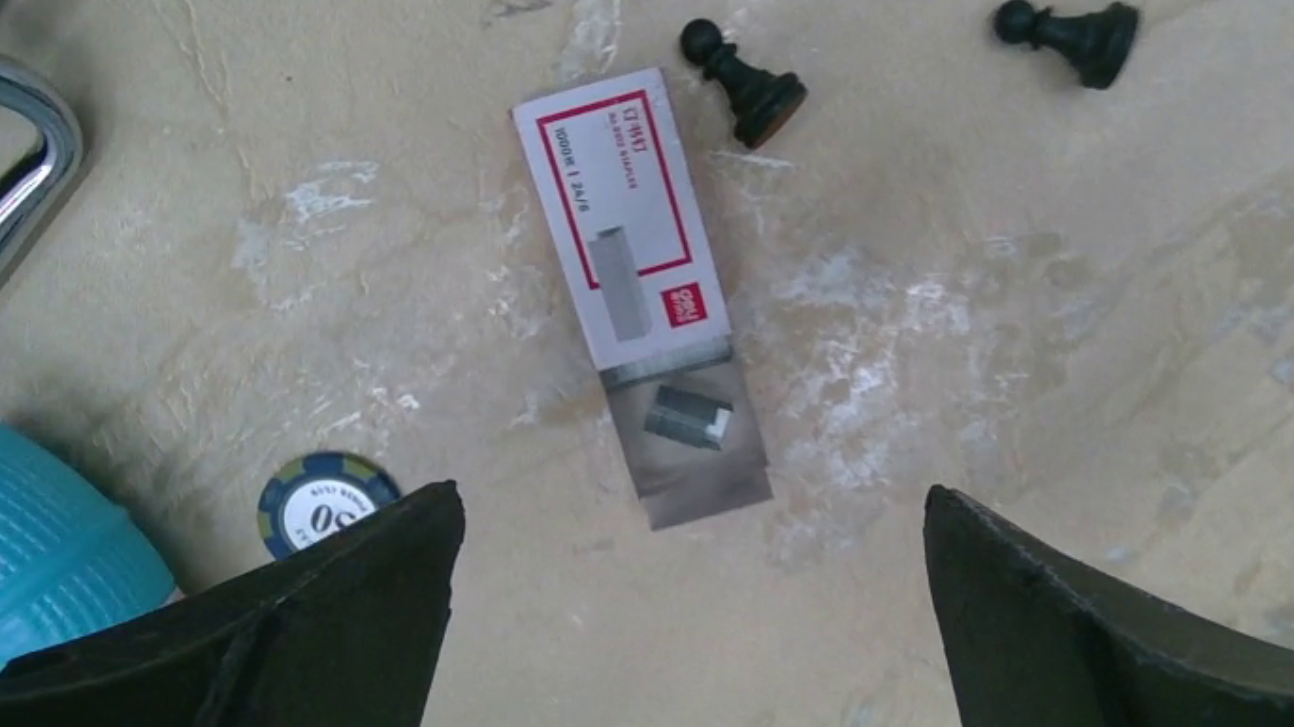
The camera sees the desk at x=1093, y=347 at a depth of 0.24 m.
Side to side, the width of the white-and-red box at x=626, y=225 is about 0.04 m.
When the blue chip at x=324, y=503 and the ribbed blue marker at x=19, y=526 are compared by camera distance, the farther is the blue chip.
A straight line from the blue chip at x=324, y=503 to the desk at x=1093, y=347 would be 0.22 m long.
